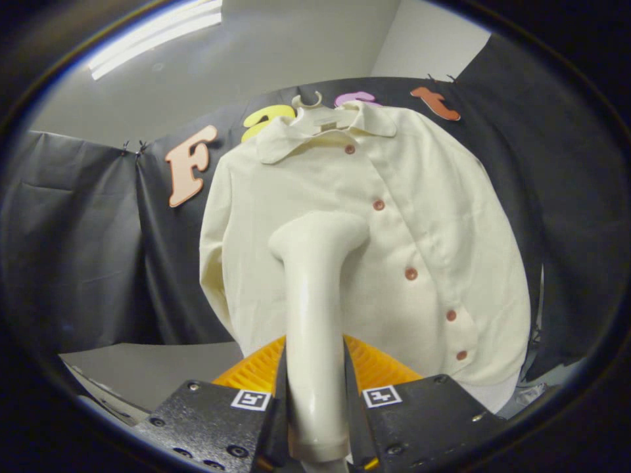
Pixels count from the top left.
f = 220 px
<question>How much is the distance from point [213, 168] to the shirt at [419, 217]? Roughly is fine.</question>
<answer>approx 672 millimetres</answer>
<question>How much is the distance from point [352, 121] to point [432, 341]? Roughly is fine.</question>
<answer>approx 374 millimetres</answer>
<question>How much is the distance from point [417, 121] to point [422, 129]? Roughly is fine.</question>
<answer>approx 32 millimetres</answer>
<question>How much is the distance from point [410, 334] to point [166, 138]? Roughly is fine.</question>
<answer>approx 1168 millimetres</answer>
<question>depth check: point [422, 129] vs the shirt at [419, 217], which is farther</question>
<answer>Point [422, 129] is further.</answer>
